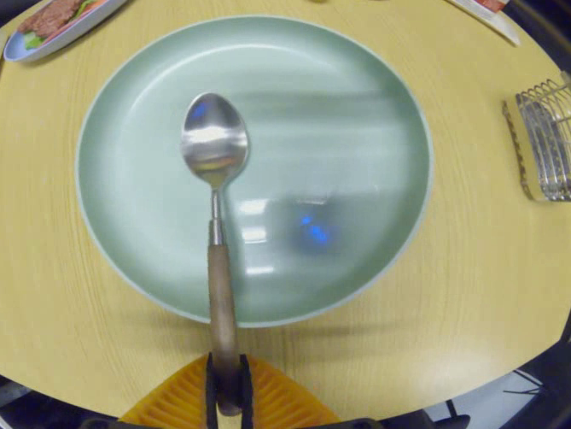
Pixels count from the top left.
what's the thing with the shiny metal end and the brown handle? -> a spoon
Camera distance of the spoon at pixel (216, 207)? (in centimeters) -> ~13.5 centimeters
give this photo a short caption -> spoon held over a pale green plate
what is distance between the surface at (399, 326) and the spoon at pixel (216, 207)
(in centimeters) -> ~13.9 centimeters
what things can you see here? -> a spoon, a pale green plate, a metal wire rack or basket, part of a dish with food on it, a yellowish wood-look table and an orange gripper.
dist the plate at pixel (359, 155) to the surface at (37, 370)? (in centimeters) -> ~34.6 centimeters
